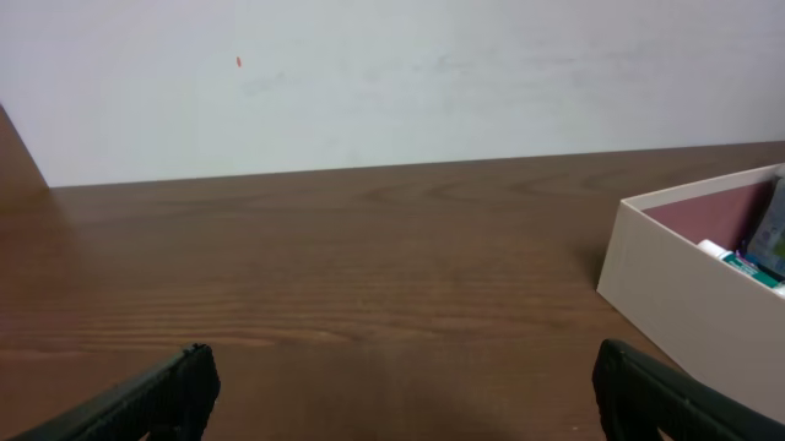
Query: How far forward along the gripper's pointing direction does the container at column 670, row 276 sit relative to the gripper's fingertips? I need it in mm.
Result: 159 millimetres
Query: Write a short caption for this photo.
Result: A robot gripper faces a mostly empty wooden tabletop beside a white box of items.
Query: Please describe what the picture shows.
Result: Two dark gripper fingers reach in from the bottom over a brown wood-grain surface, with a white open box holding a few items on the right and a plain whitish surface behind.
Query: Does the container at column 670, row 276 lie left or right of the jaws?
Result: right
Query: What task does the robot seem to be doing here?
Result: Possibly picking items from a box, though it's not clear
